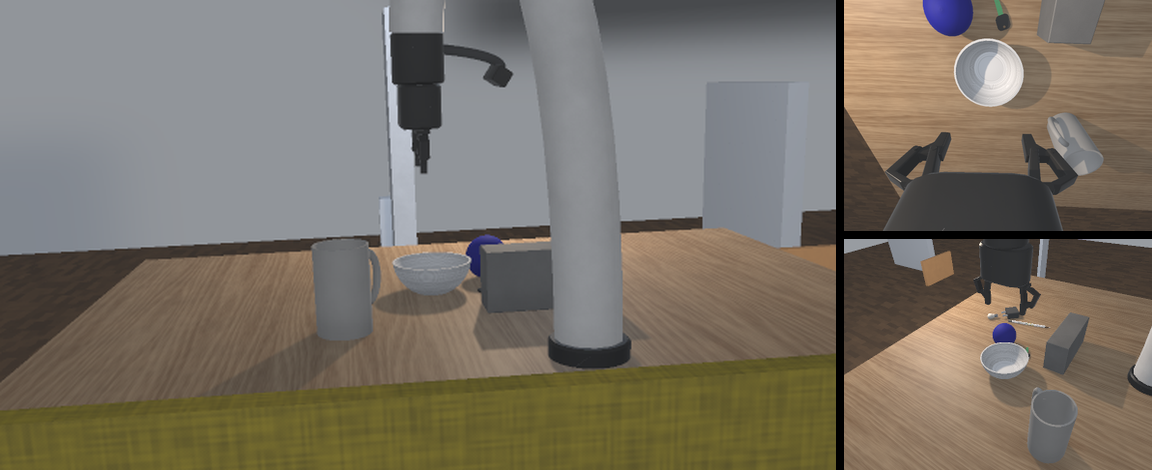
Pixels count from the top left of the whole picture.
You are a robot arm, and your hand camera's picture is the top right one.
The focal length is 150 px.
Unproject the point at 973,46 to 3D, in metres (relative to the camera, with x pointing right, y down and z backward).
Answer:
(-0.039, -0.110, -0.247)

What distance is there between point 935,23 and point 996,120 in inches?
8.77

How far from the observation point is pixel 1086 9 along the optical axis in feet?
0.567

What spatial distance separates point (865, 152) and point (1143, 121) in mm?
2141

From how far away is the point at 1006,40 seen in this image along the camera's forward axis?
26.7 cm

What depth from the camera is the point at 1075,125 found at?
305mm

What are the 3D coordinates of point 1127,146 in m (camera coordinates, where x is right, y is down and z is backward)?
(0.330, 0.079, -0.396)

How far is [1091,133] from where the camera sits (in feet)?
1.231

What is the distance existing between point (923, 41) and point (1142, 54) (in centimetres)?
38.7

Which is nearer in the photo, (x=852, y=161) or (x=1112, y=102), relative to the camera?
(x=1112, y=102)

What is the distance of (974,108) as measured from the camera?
346 mm

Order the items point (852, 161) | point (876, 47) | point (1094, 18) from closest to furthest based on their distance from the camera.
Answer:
point (1094, 18) → point (876, 47) → point (852, 161)

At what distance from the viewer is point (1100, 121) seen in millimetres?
355

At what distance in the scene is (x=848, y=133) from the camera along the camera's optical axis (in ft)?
4.781

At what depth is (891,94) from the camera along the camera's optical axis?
33.3 cm

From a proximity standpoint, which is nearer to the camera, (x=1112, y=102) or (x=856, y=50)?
(x=856, y=50)

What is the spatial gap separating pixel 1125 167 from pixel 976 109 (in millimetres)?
455
